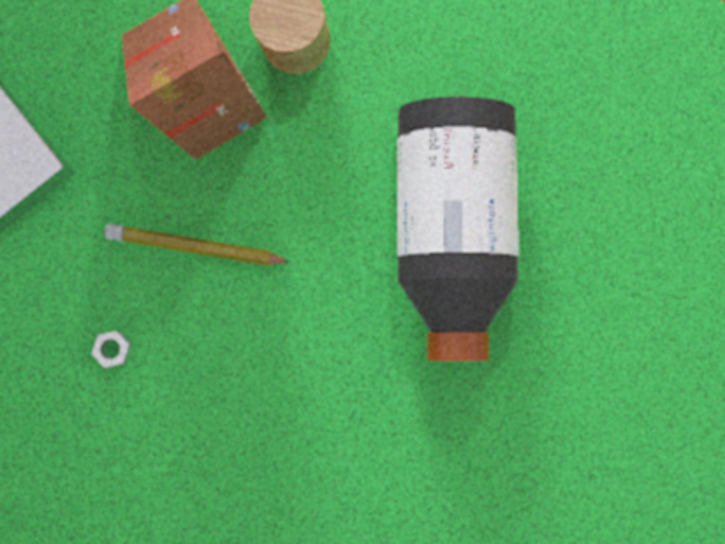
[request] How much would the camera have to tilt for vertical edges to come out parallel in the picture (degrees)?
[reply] Roughly 85°.
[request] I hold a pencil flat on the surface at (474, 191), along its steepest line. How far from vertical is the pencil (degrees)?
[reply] Roughly 76°.
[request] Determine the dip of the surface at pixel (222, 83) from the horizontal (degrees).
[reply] Roughly 90°.
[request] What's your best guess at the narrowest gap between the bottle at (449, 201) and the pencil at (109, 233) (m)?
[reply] Roughly 0.059 m.
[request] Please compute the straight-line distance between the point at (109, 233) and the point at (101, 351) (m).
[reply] Roughly 0.059 m.
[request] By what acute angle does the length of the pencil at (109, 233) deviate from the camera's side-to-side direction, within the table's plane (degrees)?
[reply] Roughly 10°.
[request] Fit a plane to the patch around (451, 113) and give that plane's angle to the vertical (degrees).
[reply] Roughly 83°.
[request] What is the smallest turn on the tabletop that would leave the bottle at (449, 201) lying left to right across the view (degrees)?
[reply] Roughly 90°.
